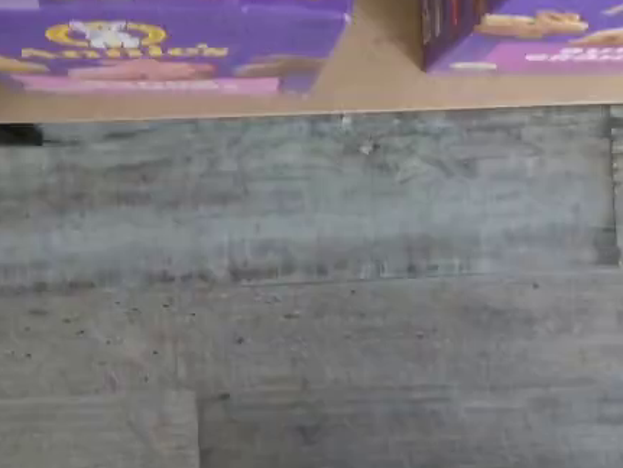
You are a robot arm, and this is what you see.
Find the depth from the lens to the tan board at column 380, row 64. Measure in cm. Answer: 42.2
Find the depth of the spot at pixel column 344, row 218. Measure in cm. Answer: 49.4
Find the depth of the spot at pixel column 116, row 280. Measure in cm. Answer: 49.0
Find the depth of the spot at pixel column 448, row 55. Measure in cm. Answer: 37.2
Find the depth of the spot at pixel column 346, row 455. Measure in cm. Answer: 49.5
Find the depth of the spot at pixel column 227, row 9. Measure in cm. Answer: 22.2
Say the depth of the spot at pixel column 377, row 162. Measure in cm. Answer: 49.4
